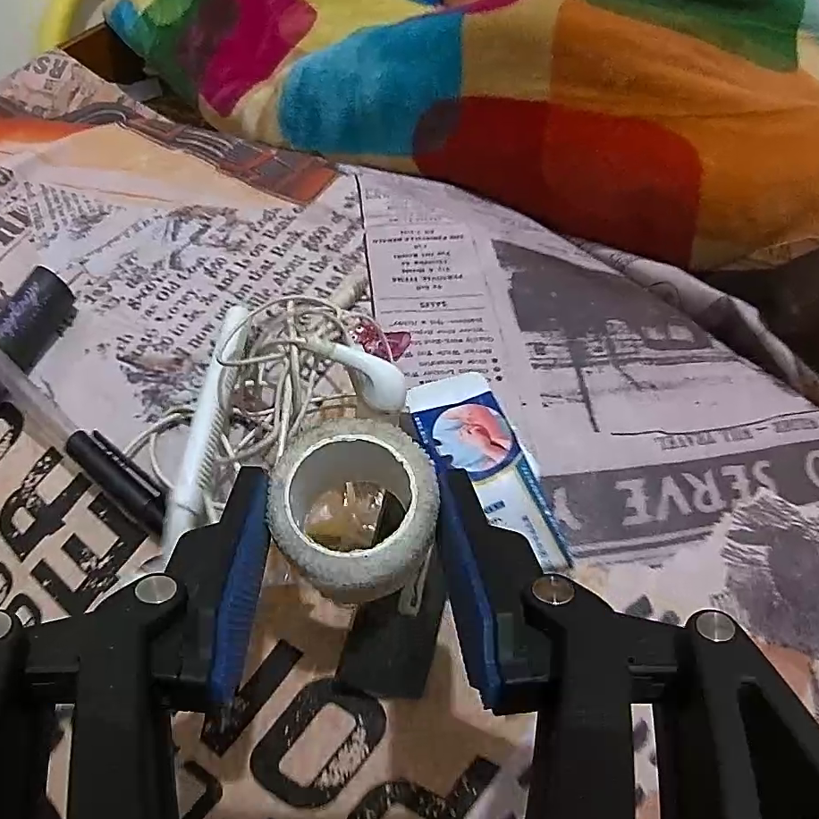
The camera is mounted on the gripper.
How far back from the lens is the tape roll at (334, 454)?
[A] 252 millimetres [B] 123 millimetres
B
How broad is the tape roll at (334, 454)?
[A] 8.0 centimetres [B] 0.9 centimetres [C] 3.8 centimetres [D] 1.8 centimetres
C
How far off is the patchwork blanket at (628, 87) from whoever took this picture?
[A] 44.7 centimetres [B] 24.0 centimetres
B
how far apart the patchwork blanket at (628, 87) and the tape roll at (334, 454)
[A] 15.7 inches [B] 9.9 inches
B
